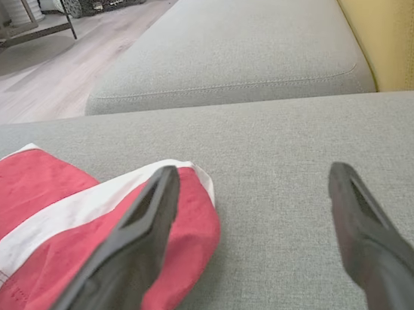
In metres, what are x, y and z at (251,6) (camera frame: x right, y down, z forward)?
(0.118, -0.397, 0.971)

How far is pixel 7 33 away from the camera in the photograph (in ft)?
9.861

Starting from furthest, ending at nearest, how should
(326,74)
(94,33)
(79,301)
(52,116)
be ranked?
1. (94,33)
2. (52,116)
3. (326,74)
4. (79,301)

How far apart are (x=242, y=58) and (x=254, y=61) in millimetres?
29

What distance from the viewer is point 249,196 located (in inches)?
12.70

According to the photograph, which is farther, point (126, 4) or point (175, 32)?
point (126, 4)

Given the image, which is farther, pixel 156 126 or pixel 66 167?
pixel 156 126

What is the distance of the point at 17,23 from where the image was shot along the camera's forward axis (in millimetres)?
3344

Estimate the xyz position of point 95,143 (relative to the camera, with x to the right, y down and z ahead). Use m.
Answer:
(-0.136, -0.015, 0.473)

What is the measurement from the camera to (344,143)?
359 mm

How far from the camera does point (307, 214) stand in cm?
29.1

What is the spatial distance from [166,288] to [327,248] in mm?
117

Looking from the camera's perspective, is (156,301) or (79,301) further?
(156,301)

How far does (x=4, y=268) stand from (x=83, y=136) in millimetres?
262

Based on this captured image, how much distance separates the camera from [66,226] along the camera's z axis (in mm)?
267

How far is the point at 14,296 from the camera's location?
0.256m

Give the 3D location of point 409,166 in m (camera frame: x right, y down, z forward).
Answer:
(0.180, 0.011, 0.313)

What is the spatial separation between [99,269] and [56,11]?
396.4cm

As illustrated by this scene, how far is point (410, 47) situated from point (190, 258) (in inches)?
19.23

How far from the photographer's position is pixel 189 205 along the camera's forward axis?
0.269 metres

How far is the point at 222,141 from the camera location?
1.343 feet

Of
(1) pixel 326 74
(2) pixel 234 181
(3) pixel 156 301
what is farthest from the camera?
(1) pixel 326 74
